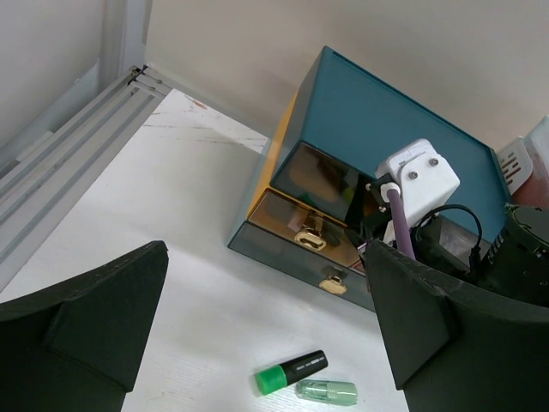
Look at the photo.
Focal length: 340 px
(1) How far are pixel (4, 277) and pixel (425, 354) from each other? (Unit: millimetres)
Solution: Somewhere around 429 mm.
(2) Estimate the true distance between pixel (347, 65) and the metal rail at (59, 147). (Unit: millimetres)
(Use 'none' if it's out of view.)
Solution: Straight line: 432 mm.
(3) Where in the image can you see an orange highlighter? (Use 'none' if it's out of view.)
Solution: none
(4) Length of the straight line joining the green highlighter at (292, 372) and pixel (408, 21)? (Unit: millimetres)
(Use 'none' if it's out of view.)
Solution: Roughly 531 mm in a straight line.
(5) Please tell me the depth of the box at (386, 112) as seen from the camera. (Unit: millimetres)
(Use 'none' if it's out of view.)
Solution: The box at (386, 112) sits about 446 mm away.
(6) What distance is pixel (54, 268) from the camera at? (Unit: millimetres)
Solution: About 383 mm from the camera.
